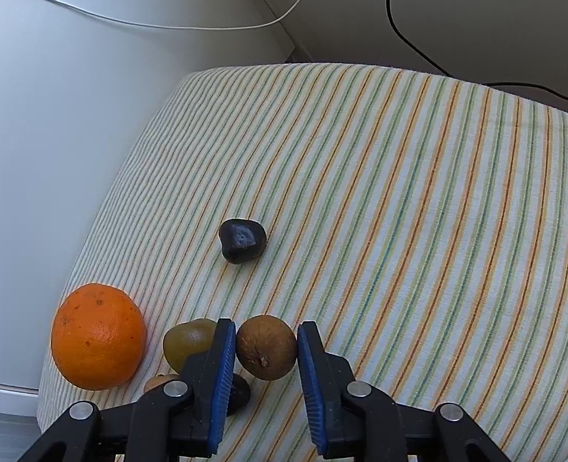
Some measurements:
Is it the round brown fruit at x=265, y=347 or the big orange at x=97, y=336 that's farther from the camera? Tell me briefly.

My answer is the big orange.

distance camera pixel x=58, y=80
Use centimetres. Tell me briefly.

Approximately 20.9 centimetres.

how far between pixel x=78, y=252 and the round brown fruit at x=265, y=347
Use centimetres. Tell me briefly.

It's about 27.3 centimetres.

Compute the depth of pixel x=195, y=286 in camera coordinates. Use centimetres. Tell me briefly.

Close to 17.6 centimetres.

how much farther is pixel x=67, y=97 compared to pixel x=472, y=165
Use centimetres. Tell me briefly.

About 9.9 centimetres.

Between pixel x=161, y=225 and pixel x=78, y=252, which is nearer the lens? Tell me briefly.

It looks like pixel x=161, y=225 is nearer.

In three-dimensional space, how far apart are pixel x=161, y=225 and the big orange at x=97, y=336? Use centimetres. Tell me briefly.

Roughly 9.2 centimetres in a straight line.

I'm wondering how far pixel x=21, y=158 is from pixel x=195, y=286. Use centimetres. Tell me briefly.

I get 21.5 centimetres.

